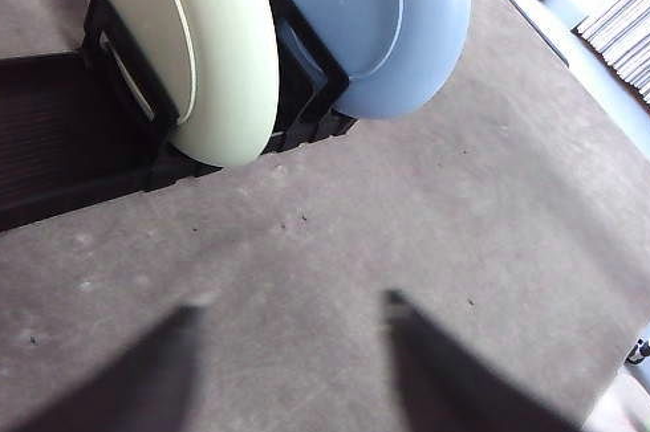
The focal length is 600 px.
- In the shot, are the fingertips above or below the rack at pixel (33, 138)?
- below
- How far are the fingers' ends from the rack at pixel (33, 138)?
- roughly 32.6 cm
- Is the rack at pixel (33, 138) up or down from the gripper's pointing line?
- down
